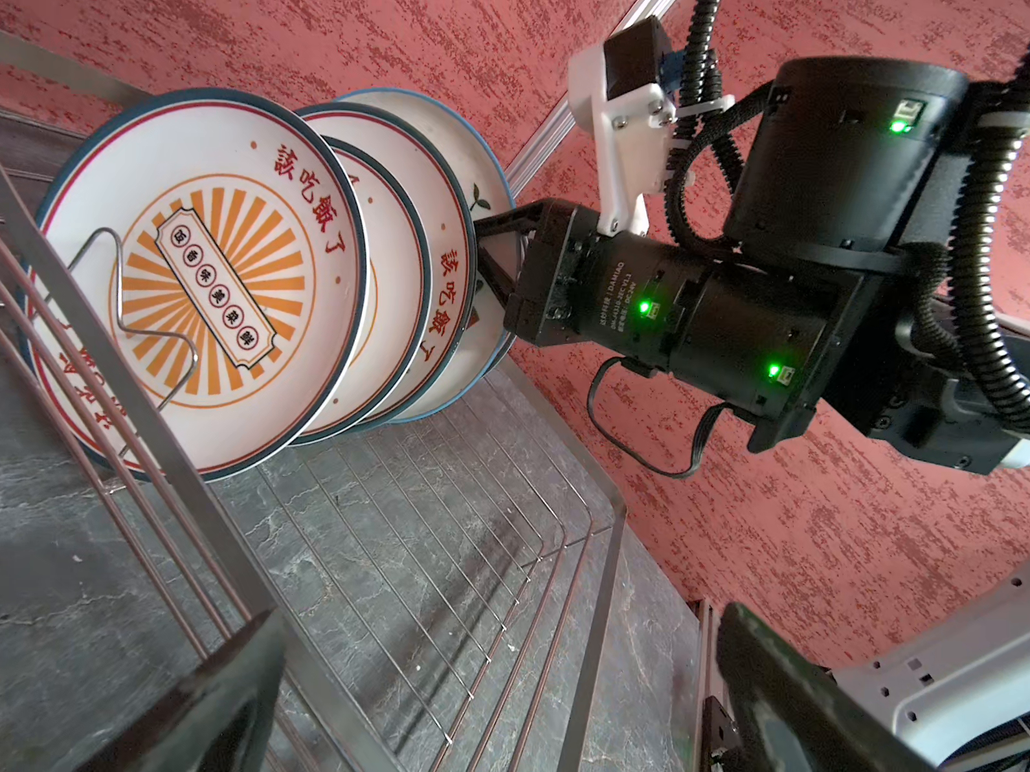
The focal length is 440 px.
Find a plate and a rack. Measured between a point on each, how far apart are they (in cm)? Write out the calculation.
Plate: pixel (219, 187), depth ≈ 22.5 cm
Rack: pixel (413, 536), depth ≈ 34.6 cm
Difference in the image plane ≈ 22.1 cm
Depth difference = 34.6 − 22.5 = 12.1 cm
Straight-line distance = √(difference in the image plane² + depth difference²) = √(22.1² + 12.1²) = 25.2 cm
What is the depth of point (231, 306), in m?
0.22
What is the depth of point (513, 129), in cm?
73.7
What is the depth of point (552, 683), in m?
0.35
